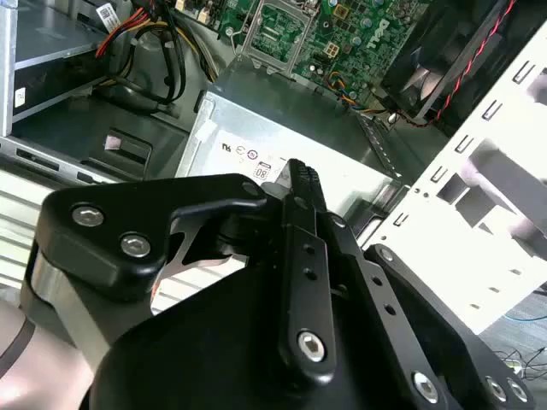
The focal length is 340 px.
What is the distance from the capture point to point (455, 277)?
48.1cm

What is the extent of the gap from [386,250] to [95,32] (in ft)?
1.06

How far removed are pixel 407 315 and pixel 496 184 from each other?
32.8 cm

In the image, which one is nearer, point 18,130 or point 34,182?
point 34,182

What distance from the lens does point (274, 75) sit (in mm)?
322

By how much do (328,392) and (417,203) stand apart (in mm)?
177

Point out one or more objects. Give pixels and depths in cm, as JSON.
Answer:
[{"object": "power supply", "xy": [291, 128], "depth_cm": 21.2}]

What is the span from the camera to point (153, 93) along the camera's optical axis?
0.35 meters

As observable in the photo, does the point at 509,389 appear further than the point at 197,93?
No

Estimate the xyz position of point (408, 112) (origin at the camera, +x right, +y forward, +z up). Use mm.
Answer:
(85, 211, 57)

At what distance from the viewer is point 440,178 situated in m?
0.21

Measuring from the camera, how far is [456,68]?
0.18m

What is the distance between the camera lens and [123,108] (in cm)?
35.2

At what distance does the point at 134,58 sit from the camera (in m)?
0.33

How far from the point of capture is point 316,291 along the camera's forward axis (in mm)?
78

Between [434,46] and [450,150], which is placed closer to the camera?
[450,150]

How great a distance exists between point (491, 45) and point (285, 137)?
4.76 inches

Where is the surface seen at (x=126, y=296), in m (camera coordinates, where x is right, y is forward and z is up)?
(-0.031, 0.071, -0.020)
